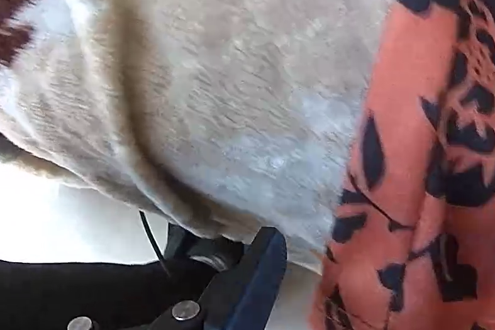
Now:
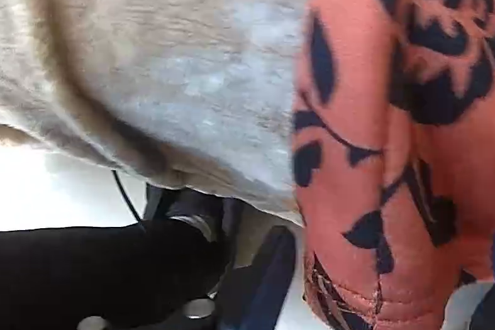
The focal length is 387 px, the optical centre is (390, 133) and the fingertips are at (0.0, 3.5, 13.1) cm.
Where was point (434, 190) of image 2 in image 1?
[458, 258]
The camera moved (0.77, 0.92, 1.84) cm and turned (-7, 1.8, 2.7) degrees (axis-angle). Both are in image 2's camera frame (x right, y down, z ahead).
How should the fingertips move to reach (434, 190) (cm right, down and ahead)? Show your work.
Same point in image 1: (458, 258)
Lens distortion: too large to triangulate
Depth ≈ 10.0 cm
Right of the camera = (x − centre x) × depth ÷ focal length = (434 − 390) × 10.0 ÷ 387 = 1.1 cm
Down from the camera = (y − centre y) × depth ÷ focal length = (190 − 133) × 10.0 ÷ 387 = 1.5 cm
From the fingertips = (right, down, depth) − fingertips = (1.1, 1.5, 10.0) − (0.0, 3.5, 13.1) = (1.1, -2.0, -3.1) cm
Would closing now pinch that exact spot? no
